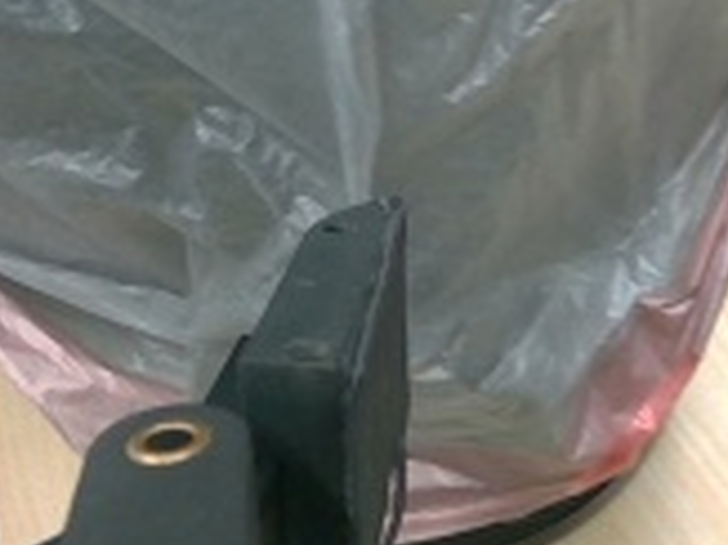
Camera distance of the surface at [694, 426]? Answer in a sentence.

The z-distance from the camera to the surface at [694, 426] is 32.3 cm.

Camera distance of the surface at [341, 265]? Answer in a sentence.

The z-distance from the camera to the surface at [341, 265] is 9.0 cm.

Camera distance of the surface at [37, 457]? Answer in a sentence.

The z-distance from the camera to the surface at [37, 457] is 37.9 cm.

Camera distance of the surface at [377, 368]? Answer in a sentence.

The z-distance from the camera to the surface at [377, 368] is 8.3 cm.

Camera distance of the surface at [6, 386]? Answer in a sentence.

The z-distance from the camera to the surface at [6, 386] is 40.5 cm.

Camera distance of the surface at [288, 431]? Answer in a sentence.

The z-distance from the camera to the surface at [288, 431] is 7.6 cm.

